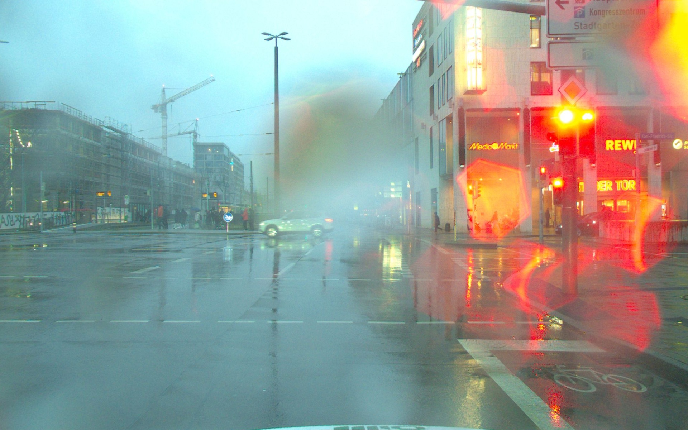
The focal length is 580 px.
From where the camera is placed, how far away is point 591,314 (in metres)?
8.59

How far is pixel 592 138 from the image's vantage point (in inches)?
1774

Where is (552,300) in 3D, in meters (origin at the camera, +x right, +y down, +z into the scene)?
(3.53, 1.48, 10.05)

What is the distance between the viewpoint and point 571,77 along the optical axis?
10.6 m

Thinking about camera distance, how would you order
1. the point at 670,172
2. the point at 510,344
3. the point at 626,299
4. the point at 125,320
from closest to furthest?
the point at 510,344 < the point at 125,320 < the point at 626,299 < the point at 670,172

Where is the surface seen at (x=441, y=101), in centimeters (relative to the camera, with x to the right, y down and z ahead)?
(885, -1002, 5560)

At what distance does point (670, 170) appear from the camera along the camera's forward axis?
160ft

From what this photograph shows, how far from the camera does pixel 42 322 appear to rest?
7.75 meters

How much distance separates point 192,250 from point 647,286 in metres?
31.9

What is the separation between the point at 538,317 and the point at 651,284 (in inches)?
167

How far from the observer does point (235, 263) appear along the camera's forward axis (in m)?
39.2

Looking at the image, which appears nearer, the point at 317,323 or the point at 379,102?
the point at 317,323

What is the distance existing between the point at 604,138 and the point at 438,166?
13948 mm

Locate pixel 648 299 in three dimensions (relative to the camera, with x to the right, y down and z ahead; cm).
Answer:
(516, 144, 997)

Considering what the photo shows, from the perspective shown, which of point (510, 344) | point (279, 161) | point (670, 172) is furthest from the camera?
point (670, 172)

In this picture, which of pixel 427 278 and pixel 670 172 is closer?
pixel 670 172

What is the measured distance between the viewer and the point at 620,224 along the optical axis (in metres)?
25.8

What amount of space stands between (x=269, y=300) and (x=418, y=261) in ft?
156

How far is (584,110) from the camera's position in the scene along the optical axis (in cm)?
4563

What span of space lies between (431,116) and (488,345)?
48.7 m

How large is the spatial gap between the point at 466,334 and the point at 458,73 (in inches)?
218

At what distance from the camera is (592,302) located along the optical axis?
9864 millimetres
